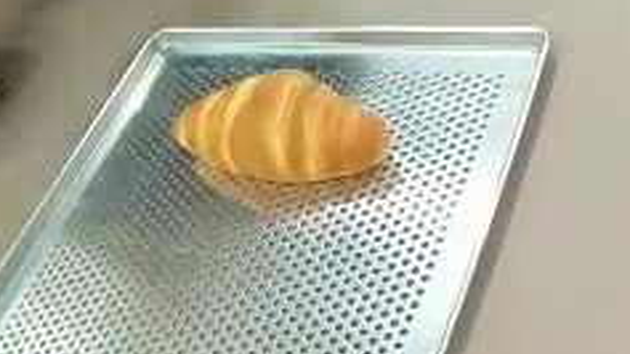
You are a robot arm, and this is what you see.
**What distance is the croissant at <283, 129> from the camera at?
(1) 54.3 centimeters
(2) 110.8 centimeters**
(1) 54.3 centimeters

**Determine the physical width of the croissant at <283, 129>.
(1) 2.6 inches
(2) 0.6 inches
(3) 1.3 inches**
(1) 2.6 inches

